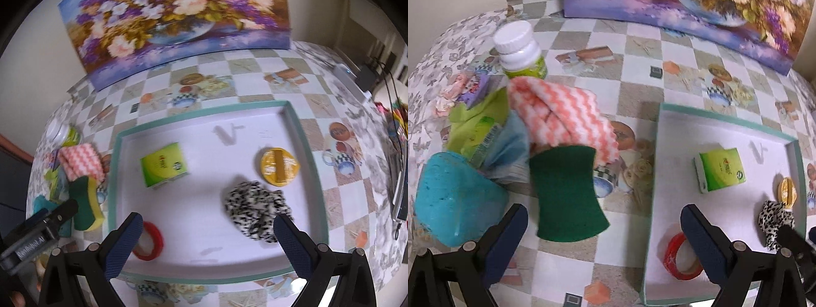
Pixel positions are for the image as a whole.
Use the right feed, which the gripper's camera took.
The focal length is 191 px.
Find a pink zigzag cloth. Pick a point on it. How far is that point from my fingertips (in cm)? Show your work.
Where the fingertips would meet: at (602, 201), depth ≈ 13.1 cm
Pink zigzag cloth: at (563, 113), depth ≈ 19.5 cm
Forward = object depth - fingertip depth = 19.5 - 13.1 = 6.4 cm
Right of the fingertips ≈ -4.2 cm
Down from the fingertips ≈ -7.6 cm
Straight-line distance = √(forward² + right² + down²) = √(6.4² + (-4.2)² + (-7.6)²) = 10.8 cm
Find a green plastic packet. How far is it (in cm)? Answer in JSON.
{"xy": [479, 131], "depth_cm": 20.7}
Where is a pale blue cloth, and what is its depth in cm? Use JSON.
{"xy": [513, 147], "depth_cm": 18.6}
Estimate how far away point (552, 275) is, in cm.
18.1
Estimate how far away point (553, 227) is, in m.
0.174
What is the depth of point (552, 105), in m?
0.193
